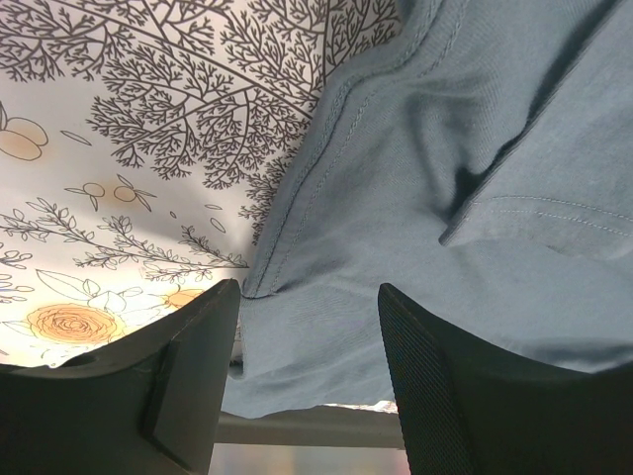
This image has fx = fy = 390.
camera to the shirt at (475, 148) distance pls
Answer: About 11.2 cm from the camera.
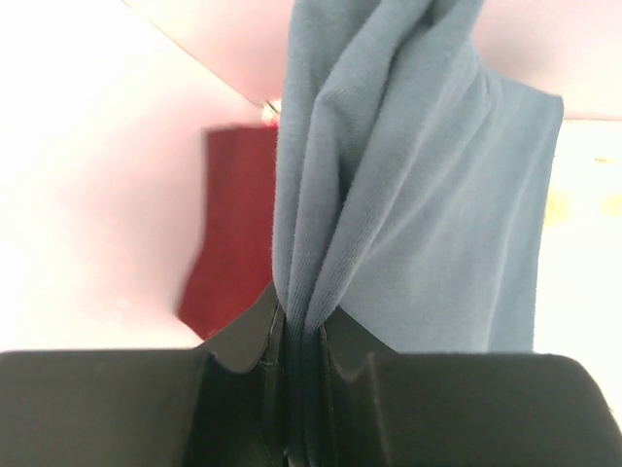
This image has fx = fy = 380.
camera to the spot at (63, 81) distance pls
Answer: About 24.2 cm from the camera.
